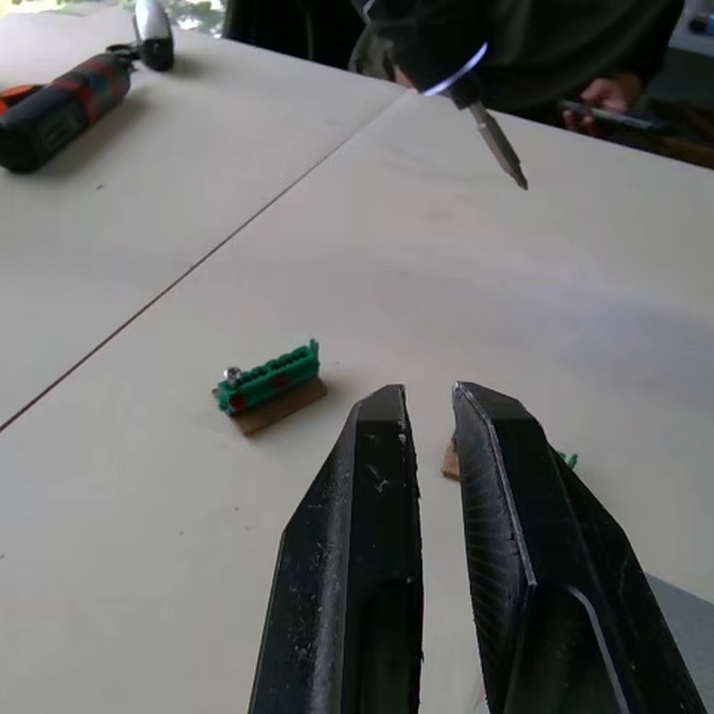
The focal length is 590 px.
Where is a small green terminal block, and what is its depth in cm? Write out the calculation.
Location: (244, 390)
Edges: (219, 399), (317, 358)
Size in pixels = sqrt((317 - 219)**2 + (399 - 358)**2) = 106 px
Real size ~ 4.5 cm
Depth = focal length * real size / size in pixels = 590 * 4.5 / 106 = 25.0 cm
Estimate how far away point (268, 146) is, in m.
0.444
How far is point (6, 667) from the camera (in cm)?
16.9
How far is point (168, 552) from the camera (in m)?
0.202
